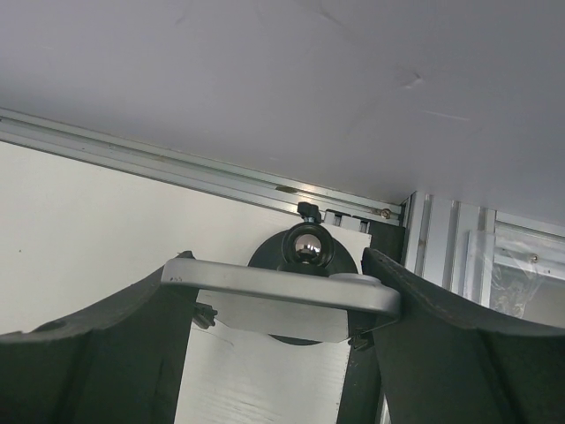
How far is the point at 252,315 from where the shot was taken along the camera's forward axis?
0.144m

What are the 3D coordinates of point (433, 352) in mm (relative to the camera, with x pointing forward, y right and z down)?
(80, 35, 31)

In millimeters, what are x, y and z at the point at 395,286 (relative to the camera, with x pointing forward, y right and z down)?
(104, 34, 21)

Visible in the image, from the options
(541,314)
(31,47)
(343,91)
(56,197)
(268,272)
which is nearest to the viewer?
(268,272)

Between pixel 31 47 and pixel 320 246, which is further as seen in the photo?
pixel 31 47

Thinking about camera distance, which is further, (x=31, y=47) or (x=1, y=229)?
(x=1, y=229)

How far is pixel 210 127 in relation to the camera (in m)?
0.344

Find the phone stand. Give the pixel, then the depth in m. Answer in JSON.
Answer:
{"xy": [308, 246], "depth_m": 0.177}

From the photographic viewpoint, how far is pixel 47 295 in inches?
13.27

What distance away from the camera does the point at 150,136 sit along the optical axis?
39.7cm

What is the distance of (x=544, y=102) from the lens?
0.211m

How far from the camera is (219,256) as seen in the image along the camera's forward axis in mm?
351

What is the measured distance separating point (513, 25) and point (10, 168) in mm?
465

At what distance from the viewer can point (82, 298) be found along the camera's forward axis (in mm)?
337

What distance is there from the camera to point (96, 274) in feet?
1.128

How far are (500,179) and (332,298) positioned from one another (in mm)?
285

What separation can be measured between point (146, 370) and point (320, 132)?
25.4cm

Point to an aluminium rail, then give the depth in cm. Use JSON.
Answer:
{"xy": [177, 162], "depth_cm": 39.5}

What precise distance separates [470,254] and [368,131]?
0.178 meters
